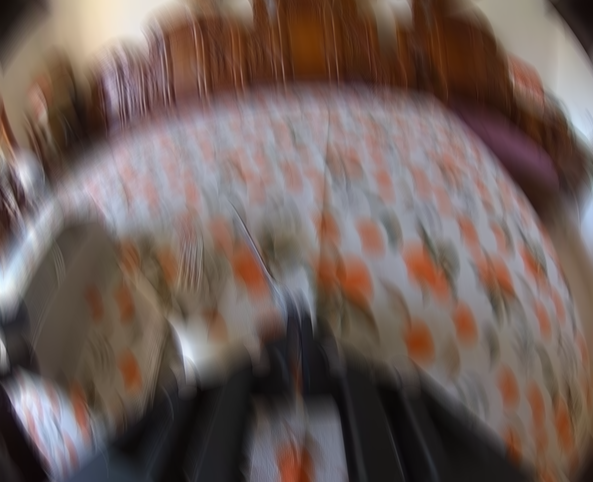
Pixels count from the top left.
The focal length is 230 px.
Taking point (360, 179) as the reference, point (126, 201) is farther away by 1.4 inches.
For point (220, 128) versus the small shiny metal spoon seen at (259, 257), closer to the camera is the small shiny metal spoon seen at (259, 257).
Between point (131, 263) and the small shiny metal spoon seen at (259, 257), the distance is 5.5 inches.
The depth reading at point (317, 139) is 12.6 inches.
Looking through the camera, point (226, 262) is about 7.3 inches away.
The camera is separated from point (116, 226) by 9.6 inches.
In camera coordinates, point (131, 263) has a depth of 7.7 inches.
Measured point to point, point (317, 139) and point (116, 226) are 12.1 inches apart.
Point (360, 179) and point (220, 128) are 12.4 inches apart.
